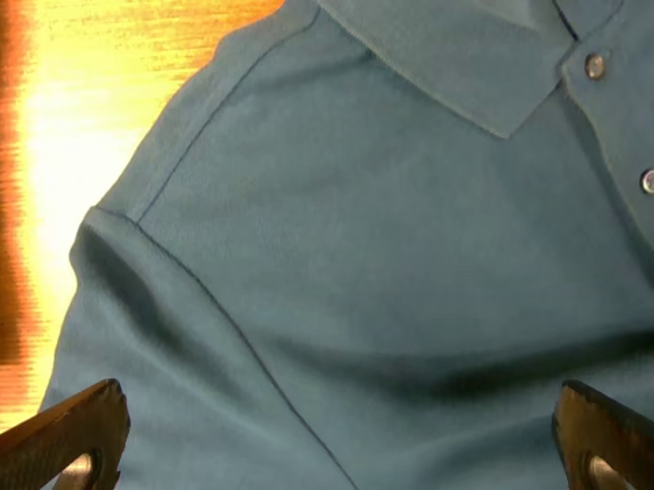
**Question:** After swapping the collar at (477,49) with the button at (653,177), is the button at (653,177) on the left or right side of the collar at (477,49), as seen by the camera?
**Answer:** Left

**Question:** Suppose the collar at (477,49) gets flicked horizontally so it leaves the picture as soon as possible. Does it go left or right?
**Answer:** Right

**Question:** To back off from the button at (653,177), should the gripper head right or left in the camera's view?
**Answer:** Left

